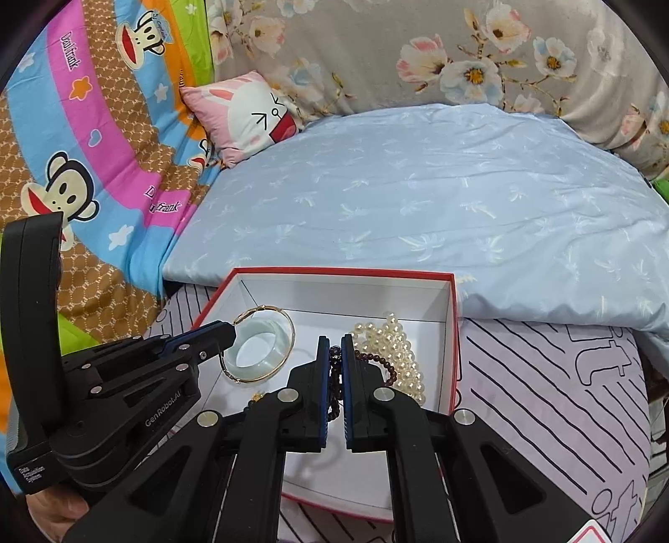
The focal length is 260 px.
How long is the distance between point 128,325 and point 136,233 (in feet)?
0.599

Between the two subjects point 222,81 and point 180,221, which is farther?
point 222,81

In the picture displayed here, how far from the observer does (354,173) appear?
0.446 meters

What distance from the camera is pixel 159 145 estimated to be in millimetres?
519

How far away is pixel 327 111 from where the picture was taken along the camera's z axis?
2.738 ft

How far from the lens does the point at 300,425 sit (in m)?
0.069

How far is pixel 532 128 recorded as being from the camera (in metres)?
0.499

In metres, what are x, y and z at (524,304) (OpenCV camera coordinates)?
(0.173, 0.022, 0.193)

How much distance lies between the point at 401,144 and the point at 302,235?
384 mm

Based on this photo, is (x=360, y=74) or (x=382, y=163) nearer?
(x=382, y=163)

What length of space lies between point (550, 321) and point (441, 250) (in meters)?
0.140

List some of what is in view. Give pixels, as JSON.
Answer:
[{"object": "pale green jade bangle", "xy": [258, 350]}]

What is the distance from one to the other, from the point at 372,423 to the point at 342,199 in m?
0.355

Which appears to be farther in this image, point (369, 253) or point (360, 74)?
point (360, 74)

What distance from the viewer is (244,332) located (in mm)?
273

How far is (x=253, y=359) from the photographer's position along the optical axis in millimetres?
255

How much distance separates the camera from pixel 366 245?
0.294 m

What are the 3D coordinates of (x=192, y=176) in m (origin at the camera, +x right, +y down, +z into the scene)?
(-0.360, -0.263, 0.541)
